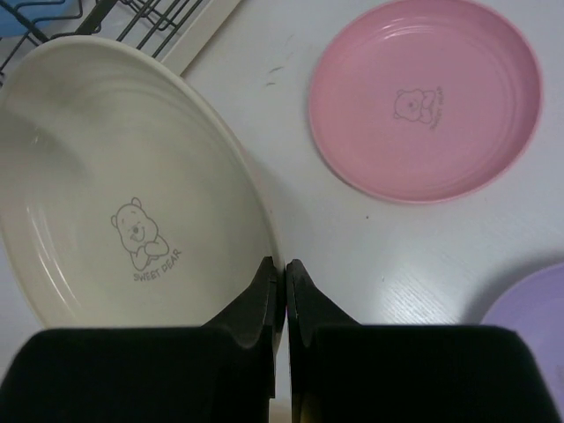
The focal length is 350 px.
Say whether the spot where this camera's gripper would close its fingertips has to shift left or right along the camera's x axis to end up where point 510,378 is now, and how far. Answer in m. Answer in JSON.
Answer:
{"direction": "right", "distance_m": 0.023}

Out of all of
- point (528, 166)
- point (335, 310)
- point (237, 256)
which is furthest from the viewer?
point (528, 166)

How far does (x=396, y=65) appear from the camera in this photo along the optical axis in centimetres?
34.0

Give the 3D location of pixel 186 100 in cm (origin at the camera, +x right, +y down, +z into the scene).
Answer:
(-4.2, -4.8, 14.3)

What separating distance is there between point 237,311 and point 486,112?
32.2 centimetres

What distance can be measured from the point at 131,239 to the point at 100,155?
4.9 centimetres

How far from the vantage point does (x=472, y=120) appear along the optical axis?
317mm

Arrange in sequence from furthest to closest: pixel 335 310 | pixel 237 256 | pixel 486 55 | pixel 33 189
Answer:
pixel 486 55 → pixel 33 189 → pixel 237 256 → pixel 335 310

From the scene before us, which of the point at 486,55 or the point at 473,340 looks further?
the point at 486,55

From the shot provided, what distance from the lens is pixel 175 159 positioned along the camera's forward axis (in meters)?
0.169

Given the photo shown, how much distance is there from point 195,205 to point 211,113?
0.054 meters

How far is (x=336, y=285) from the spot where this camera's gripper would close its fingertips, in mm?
186

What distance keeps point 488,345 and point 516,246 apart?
1.037ft

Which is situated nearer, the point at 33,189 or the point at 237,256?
the point at 237,256

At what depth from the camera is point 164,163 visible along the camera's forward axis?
0.567 feet

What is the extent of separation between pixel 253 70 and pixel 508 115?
25.7 centimetres

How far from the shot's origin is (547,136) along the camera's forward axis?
0.303 metres

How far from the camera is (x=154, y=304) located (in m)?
0.198

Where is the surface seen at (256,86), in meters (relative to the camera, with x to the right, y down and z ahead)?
(-0.034, -0.140, 0.376)

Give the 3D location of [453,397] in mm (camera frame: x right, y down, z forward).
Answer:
(14, 16, 30)

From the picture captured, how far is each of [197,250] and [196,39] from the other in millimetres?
281

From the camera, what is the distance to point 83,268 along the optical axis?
21.0 cm

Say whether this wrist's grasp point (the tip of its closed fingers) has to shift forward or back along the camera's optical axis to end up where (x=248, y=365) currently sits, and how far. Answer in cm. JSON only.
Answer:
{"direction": "back", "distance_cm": 10.2}

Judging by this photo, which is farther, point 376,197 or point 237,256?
point 376,197

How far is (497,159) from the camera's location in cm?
29.9

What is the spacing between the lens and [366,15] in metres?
0.336

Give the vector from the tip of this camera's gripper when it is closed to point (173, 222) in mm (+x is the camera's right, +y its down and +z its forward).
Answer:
(-57, -18, 32)
